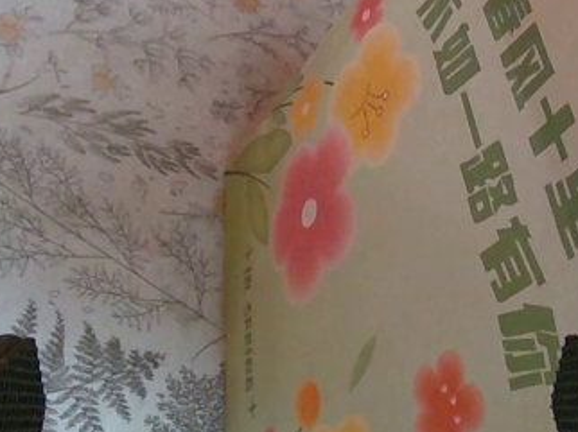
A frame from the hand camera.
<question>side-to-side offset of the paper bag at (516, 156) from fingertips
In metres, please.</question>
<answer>Right: 0.06 metres.</answer>
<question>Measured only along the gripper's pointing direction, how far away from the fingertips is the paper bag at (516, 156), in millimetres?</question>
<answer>Roughly 93 millimetres.</answer>
